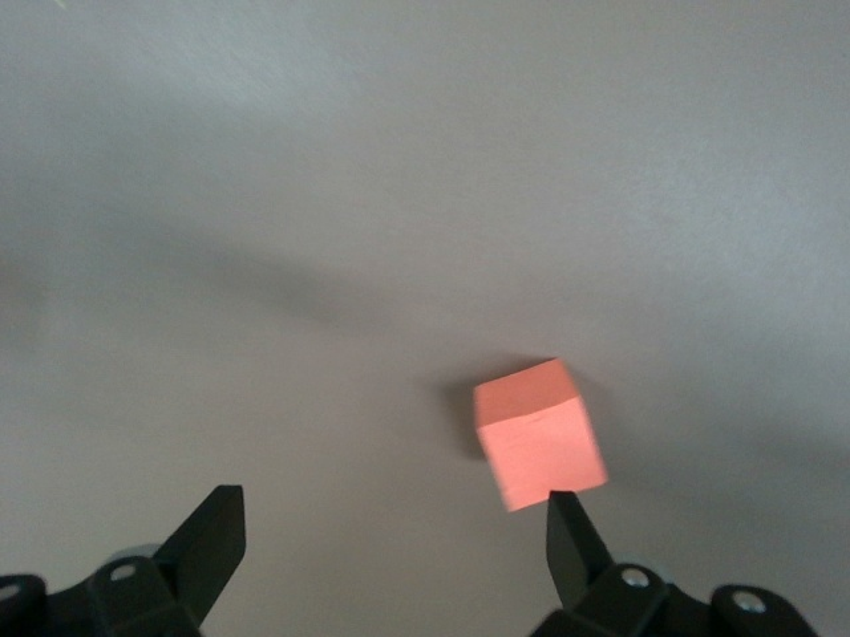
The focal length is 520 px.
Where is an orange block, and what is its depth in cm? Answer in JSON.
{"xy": [533, 424], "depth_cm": 29.6}
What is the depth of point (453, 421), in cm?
36.3
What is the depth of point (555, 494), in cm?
14.6
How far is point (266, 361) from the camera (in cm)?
36.0
